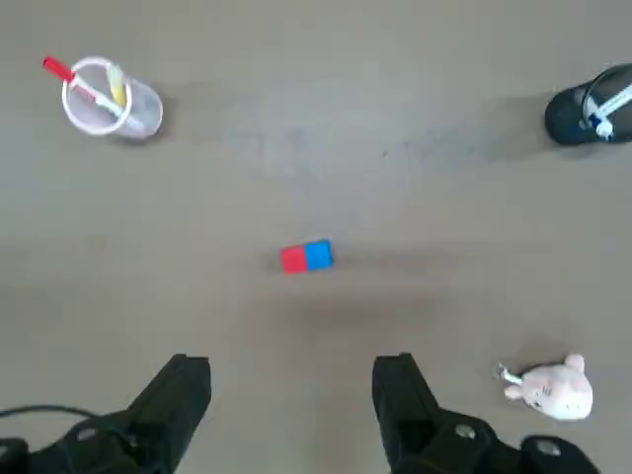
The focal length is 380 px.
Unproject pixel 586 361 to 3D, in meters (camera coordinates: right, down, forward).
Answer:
(0.416, 0.188, 0.590)

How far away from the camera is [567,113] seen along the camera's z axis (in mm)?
484

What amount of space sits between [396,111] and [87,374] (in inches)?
25.89

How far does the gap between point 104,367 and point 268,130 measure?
0.478m

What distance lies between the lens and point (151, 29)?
550mm

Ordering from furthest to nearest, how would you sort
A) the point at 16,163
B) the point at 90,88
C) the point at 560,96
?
the point at 16,163 → the point at 560,96 → the point at 90,88

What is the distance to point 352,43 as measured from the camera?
0.539 metres

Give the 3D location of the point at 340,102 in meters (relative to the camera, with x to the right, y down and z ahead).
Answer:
(0.031, -0.201, 0.551)

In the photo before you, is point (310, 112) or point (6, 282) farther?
point (6, 282)

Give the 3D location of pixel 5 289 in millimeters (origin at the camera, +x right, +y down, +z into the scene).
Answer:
(-517, 80, 624)

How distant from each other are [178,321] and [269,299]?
0.507 feet

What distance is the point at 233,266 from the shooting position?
1.956ft

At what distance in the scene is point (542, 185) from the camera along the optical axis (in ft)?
1.815

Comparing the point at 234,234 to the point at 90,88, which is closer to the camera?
the point at 90,88

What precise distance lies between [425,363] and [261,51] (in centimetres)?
53.4

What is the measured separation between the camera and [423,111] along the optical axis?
1.795 ft

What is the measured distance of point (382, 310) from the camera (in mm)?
594

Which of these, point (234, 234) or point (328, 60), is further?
point (234, 234)

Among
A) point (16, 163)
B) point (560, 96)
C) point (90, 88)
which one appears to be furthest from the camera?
point (16, 163)

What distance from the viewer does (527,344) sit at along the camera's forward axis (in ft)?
1.935

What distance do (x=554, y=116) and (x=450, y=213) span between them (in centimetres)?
18.7

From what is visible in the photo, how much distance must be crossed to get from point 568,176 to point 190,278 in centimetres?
58.9

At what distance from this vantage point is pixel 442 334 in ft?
1.951
